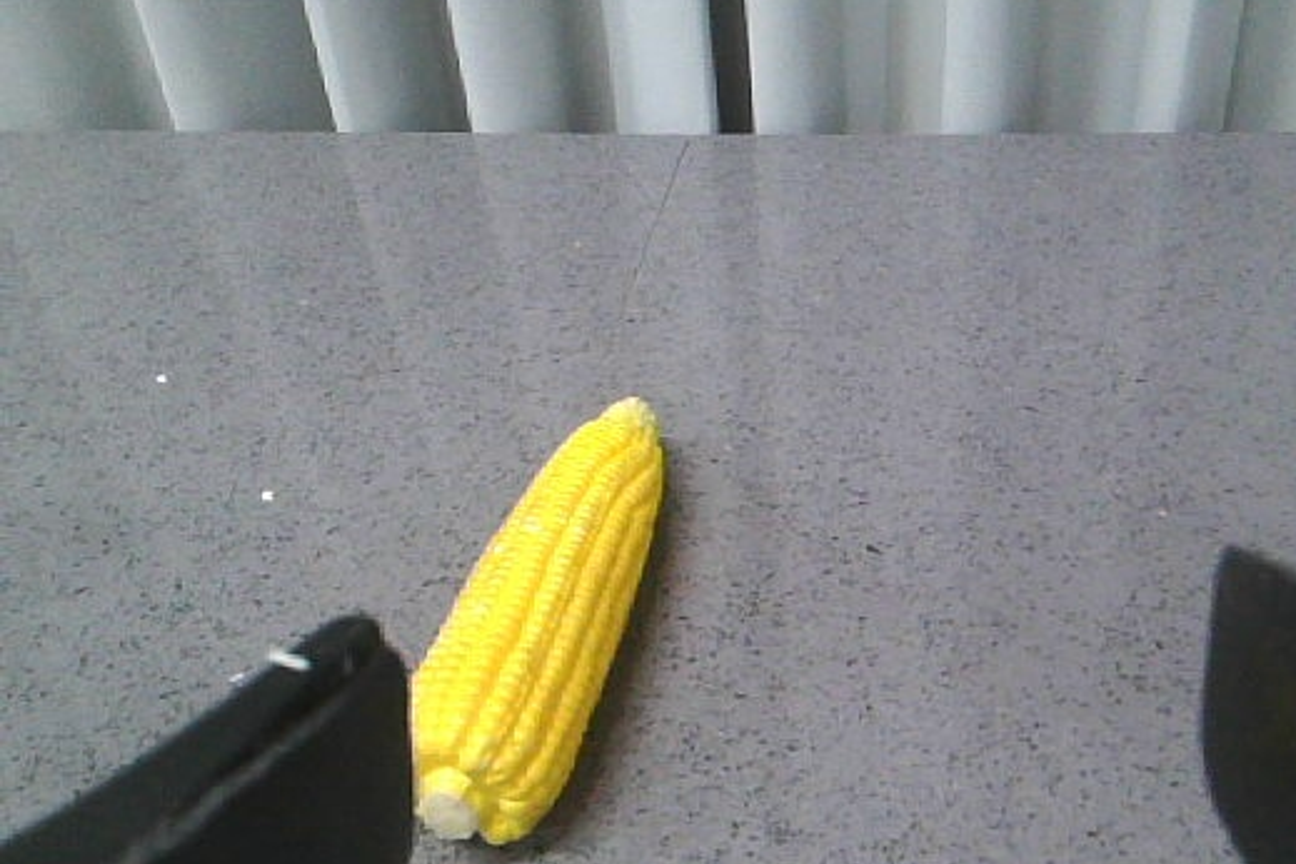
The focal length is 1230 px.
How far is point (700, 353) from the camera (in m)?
0.549
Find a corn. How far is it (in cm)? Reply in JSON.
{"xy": [508, 685], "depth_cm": 33.1}
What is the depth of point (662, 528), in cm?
45.3
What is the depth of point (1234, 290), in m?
0.576
